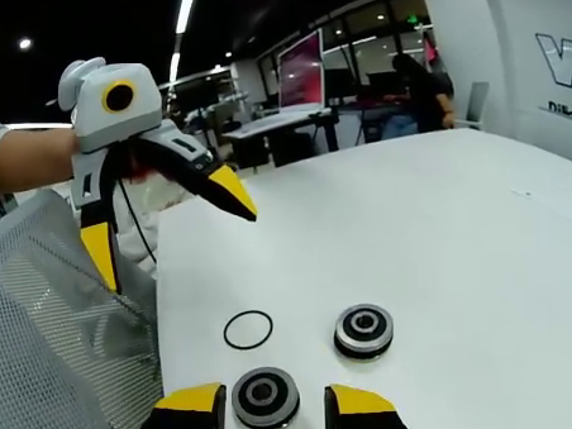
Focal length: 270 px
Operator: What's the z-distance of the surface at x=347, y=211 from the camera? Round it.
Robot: 37 cm
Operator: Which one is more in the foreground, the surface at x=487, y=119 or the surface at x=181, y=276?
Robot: the surface at x=181, y=276
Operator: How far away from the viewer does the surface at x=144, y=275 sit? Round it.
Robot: 31 cm
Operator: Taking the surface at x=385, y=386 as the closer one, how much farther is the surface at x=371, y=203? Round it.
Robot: 25 cm
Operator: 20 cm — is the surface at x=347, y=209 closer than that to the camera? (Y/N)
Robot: N
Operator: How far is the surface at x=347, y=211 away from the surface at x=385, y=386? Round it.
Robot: 26 cm
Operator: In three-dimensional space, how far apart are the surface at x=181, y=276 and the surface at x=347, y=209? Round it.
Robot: 24 cm
